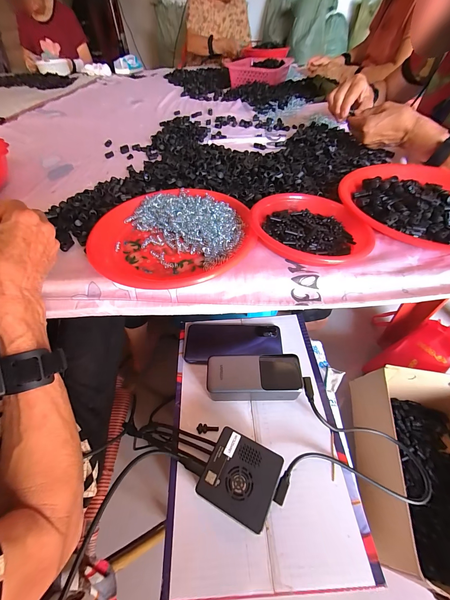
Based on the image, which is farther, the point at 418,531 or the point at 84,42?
the point at 84,42

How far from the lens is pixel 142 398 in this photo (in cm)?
54.4

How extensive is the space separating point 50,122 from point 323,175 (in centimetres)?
85.3

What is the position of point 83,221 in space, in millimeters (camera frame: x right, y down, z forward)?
(-218, -120, 384)

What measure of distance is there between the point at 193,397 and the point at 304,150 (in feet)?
1.747

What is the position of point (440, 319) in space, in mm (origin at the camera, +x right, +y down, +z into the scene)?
(614, 54, 714)

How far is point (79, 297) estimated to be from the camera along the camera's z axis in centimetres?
32.4

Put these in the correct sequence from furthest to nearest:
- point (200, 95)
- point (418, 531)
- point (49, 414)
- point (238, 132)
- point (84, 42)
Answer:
point (84, 42) > point (200, 95) > point (238, 132) > point (418, 531) > point (49, 414)

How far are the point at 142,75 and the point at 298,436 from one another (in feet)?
5.883

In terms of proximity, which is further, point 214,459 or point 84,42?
point 84,42

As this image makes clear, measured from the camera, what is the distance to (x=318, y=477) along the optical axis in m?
0.310

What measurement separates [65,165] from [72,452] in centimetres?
58.4

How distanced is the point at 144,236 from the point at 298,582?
0.447 meters

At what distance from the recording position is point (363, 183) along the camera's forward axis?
450 millimetres

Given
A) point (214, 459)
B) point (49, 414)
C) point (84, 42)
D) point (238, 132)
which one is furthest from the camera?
point (84, 42)

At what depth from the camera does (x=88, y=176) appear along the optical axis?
543mm

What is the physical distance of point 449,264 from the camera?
0.315 meters

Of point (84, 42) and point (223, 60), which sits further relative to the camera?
point (84, 42)

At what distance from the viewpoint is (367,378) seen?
0.605 metres

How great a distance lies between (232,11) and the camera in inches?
53.32

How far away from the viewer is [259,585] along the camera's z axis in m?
0.252

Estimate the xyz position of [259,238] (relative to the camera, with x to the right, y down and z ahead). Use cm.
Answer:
(4.5, -7.8, 31.9)

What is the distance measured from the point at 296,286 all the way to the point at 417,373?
19.20 inches
